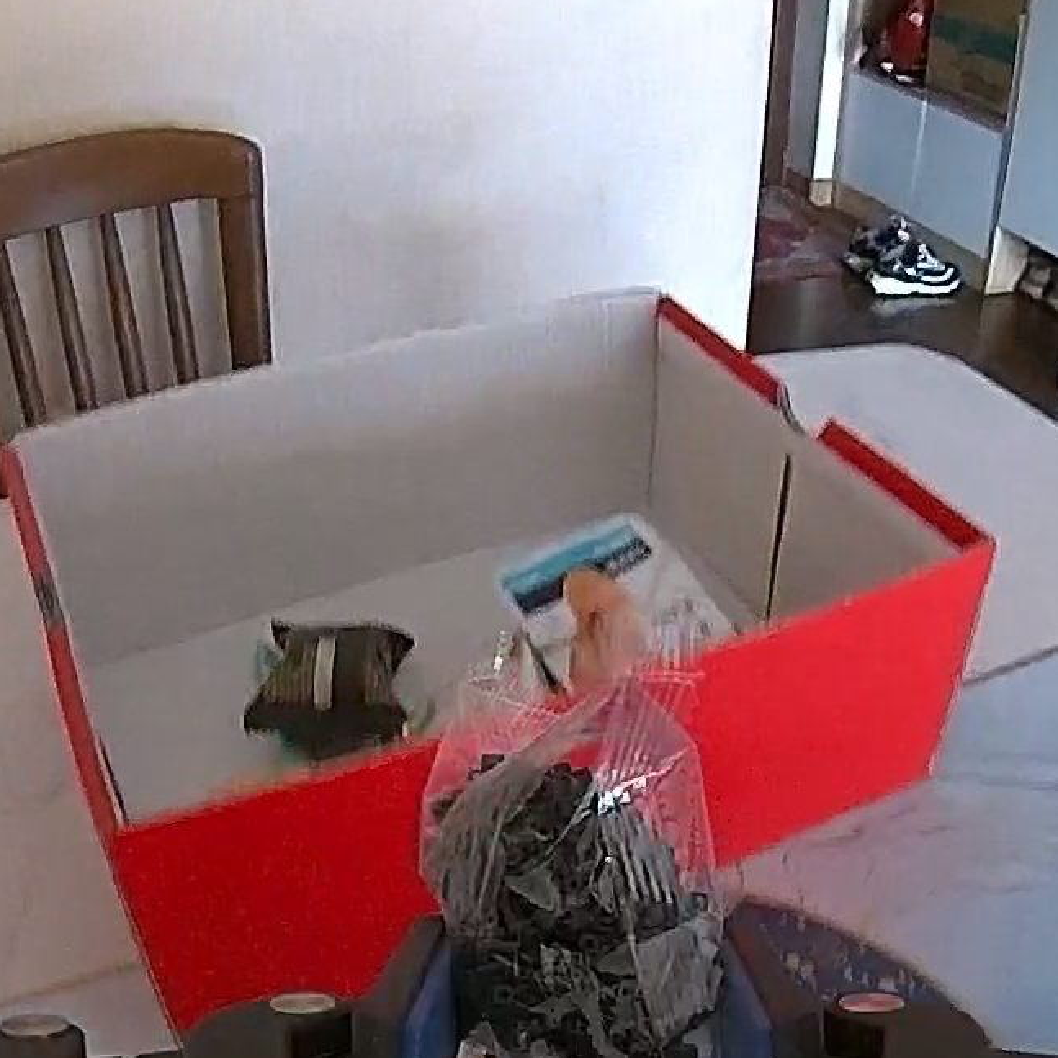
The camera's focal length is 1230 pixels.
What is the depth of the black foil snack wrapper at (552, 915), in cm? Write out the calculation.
True size ≈ 3.3 cm
Endpoints: (445, 918), (721, 912)
Size in the image = √((721 - 445)² + (918 - 912)²) = 276 px
Depth = focal length · true size / size in the image = 1230 · 3.3 / 276 = 14.7 cm
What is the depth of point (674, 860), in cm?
14.1
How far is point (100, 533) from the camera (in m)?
0.441
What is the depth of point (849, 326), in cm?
254.4
